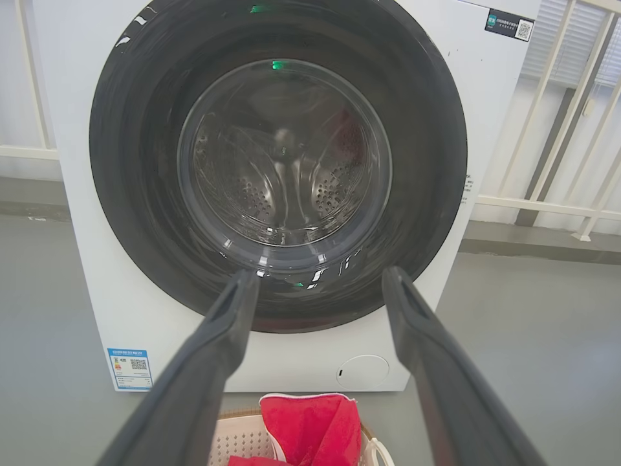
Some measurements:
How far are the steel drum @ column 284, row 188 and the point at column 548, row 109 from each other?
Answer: 56.0 inches.
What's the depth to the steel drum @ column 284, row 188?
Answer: 18.2 inches.
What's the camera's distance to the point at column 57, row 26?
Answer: 12.5 inches.
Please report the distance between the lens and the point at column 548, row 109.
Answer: 50.4 inches.
